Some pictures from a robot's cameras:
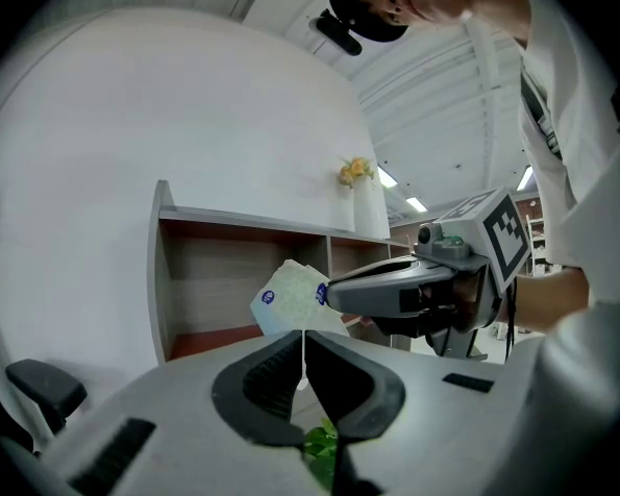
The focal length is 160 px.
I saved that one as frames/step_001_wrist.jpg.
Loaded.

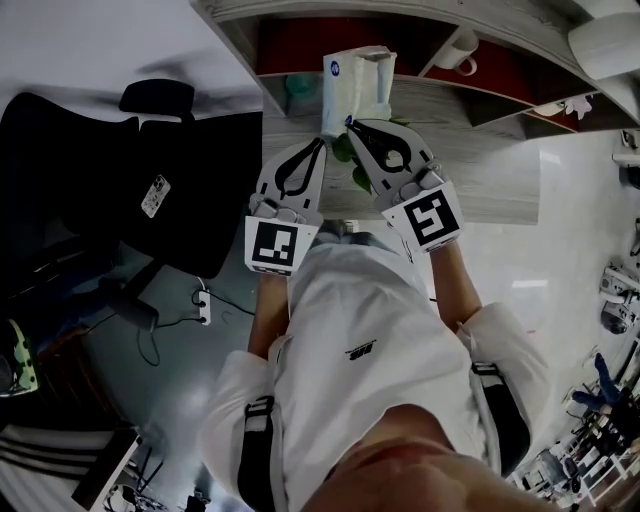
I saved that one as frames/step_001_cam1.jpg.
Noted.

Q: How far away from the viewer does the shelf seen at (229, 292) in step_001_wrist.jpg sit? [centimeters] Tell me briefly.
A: Roughly 31.6 cm.
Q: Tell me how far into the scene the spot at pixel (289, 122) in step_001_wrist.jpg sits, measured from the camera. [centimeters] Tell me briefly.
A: Depth: 50.9 cm.
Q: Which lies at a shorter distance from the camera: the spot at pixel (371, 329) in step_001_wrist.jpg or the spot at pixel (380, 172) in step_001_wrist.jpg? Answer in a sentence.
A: The nearer one is the spot at pixel (371, 329) in step_001_wrist.jpg.
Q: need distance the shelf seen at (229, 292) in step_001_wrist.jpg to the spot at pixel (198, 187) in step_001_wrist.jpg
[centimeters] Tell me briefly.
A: Around 25.4 cm.
